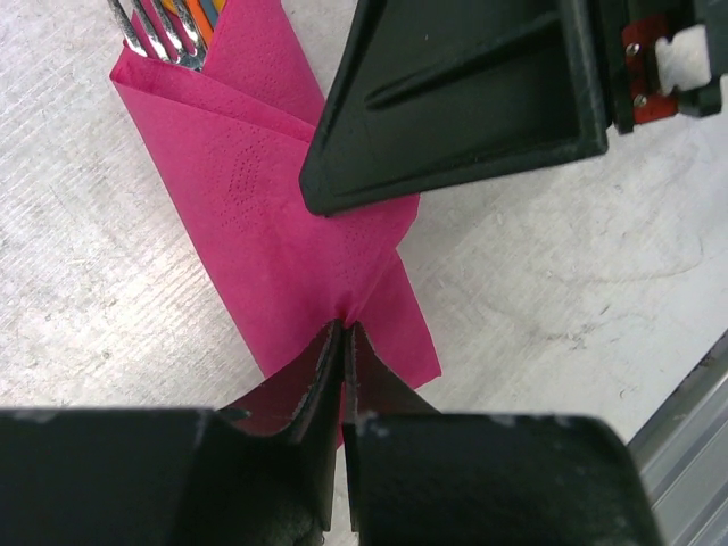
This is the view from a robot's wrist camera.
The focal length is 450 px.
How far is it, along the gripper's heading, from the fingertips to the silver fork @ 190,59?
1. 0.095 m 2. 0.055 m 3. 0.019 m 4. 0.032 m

1. 0.095 m

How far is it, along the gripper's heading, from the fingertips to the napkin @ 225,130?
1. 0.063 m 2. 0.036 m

1. 0.063 m

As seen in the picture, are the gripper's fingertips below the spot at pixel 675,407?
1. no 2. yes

1. no

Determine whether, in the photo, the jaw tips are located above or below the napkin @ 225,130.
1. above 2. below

2. below

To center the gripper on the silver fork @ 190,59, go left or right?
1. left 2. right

1. left

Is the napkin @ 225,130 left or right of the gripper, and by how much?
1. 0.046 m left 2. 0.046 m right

1. 0.046 m left

